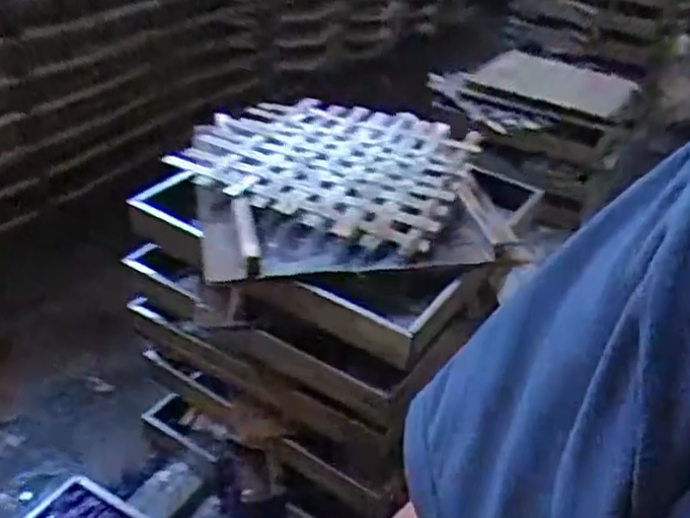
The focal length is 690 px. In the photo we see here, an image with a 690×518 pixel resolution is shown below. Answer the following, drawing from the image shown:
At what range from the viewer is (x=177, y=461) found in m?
1.29

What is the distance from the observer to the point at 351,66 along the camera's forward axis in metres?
2.89

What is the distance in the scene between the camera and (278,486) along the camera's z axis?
3.951ft

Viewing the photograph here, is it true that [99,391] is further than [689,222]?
Yes

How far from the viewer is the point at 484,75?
7.000ft

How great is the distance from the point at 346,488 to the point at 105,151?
1073mm

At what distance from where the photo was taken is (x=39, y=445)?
1.82 metres

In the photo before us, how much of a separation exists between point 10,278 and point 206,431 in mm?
963

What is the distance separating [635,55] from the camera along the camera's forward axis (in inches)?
91.86

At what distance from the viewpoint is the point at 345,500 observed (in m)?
1.19

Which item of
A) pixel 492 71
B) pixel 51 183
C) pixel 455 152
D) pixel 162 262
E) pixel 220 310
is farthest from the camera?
pixel 492 71

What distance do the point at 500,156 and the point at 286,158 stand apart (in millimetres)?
1004

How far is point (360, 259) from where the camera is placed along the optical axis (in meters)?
1.01

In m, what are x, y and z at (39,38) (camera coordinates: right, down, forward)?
(-0.704, -0.508, 1.575)

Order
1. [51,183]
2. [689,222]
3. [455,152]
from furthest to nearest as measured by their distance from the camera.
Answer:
[51,183], [455,152], [689,222]

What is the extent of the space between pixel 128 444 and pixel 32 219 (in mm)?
690

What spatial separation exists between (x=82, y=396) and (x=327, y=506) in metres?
1.03

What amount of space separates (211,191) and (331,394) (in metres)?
0.37

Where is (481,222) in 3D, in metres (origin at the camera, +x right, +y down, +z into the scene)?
(0.222, -0.059, 1.117)

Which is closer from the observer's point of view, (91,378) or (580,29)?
(91,378)

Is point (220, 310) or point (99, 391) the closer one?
point (220, 310)

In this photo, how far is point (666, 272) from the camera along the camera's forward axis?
185 millimetres

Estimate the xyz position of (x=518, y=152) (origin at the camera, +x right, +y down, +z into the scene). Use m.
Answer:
(0.515, -0.316, 2.048)
